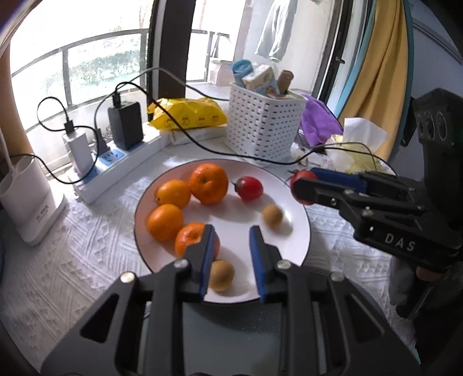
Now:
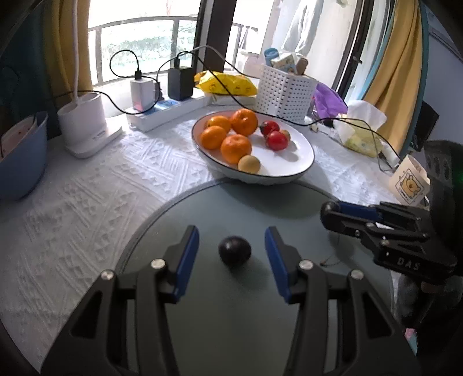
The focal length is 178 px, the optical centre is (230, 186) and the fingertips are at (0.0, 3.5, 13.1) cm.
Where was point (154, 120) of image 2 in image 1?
[96, 188]
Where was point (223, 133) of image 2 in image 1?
[178, 215]
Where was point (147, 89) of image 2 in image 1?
[80, 148]
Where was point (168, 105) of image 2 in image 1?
[112, 161]
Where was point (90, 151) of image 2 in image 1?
[35, 239]
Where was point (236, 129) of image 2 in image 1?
[198, 197]
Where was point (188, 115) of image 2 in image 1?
[140, 167]
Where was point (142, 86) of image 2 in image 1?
[73, 146]
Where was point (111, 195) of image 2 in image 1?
[65, 309]
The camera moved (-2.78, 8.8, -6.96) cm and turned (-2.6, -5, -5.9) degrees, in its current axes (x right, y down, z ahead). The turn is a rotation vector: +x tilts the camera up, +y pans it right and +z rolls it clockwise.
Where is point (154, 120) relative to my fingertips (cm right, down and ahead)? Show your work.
Match in image 1: (96, 188)
Lens distortion: too large to triangulate
Estimated depth ≈ 26.8 cm
Right of the camera ≈ -12.9 cm
Down from the camera ≈ -11.3 cm
From the fingertips = (right, down, depth) - fingertips = (-12.9, -11.3, 26.8) - (0.0, 3.5, 13.1) = (-12.9, -14.8, 13.7) cm
Would closing now pinch that exact spot? no
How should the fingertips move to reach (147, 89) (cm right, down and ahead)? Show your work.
Match in image 1: (80, 148)
Lens distortion: too large to triangulate
Estimated depth ≈ 24.1 cm
Right of the camera ≈ -13.9 cm
Down from the camera ≈ -16.3 cm
From the fingertips = (right, down, depth) - fingertips = (-13.9, -16.3, 24.1) - (0.0, 3.5, 13.1) = (-13.9, -19.8, 11.0) cm
Would closing now pinch that exact spot? no
